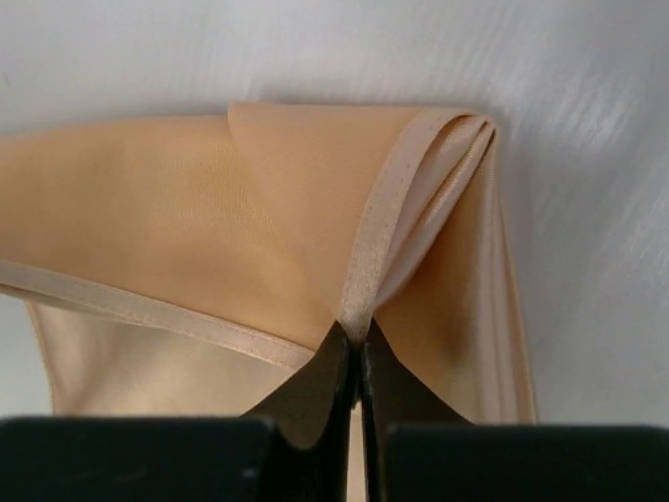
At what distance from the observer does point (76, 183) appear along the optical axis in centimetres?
18.9

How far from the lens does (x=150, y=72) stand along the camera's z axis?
0.192 meters

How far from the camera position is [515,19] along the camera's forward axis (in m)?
0.126

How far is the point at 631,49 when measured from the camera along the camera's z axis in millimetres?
115

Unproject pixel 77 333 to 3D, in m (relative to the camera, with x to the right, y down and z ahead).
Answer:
(-0.123, 0.040, 0.254)

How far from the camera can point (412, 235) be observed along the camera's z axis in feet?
0.449

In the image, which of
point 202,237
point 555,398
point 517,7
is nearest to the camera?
point 517,7

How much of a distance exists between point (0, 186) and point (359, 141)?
140 mm

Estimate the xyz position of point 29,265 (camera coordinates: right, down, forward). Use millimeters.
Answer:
(-109, 5, 191)

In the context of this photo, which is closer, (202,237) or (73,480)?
(73,480)

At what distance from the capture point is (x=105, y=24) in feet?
0.646

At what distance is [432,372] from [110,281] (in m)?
0.115

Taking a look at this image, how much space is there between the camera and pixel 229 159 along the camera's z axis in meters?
0.167

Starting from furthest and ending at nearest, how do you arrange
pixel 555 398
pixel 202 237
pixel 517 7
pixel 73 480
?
pixel 202 237, pixel 555 398, pixel 517 7, pixel 73 480

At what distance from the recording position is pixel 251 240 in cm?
16.5

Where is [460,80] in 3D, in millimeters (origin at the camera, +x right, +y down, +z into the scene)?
(33, -45, 136)

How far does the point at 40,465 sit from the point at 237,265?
0.447 ft

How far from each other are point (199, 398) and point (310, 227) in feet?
0.360

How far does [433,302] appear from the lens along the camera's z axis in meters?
0.150

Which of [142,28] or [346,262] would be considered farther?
[142,28]

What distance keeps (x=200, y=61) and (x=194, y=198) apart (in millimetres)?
47

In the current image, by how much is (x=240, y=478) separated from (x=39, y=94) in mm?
244

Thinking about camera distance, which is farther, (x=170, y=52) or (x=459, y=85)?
(x=170, y=52)
